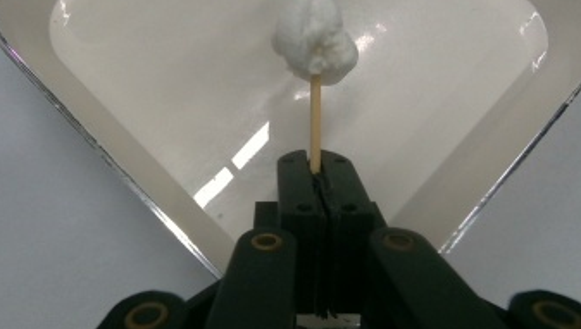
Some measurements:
Prompt: From the camera's point of view, which is nearer: pixel (185,205) or pixel (468,78)?
Response: pixel (185,205)

Prompt: From the camera's point of view, which is nearer: pixel (0,279) or pixel (500,124)?
Response: pixel (0,279)

Prompt: From the camera's point of view, which is nearer: pixel (168,207) or pixel (256,78)?
Response: pixel (168,207)

Prompt: Report the point-to-point distance between pixel (500,124) and pixel (468,78).
Response: 1.9 centimetres

Prompt: Say the depth of pixel (207,192).
Response: 11.0 centimetres

Prompt: Find the real distance, not the image one, between pixel (185,205) and pixel (168,207).
Response: 0.8 centimetres

Prompt: How far is pixel (207,192) from pixel (256,78)?
Response: 4.0 centimetres

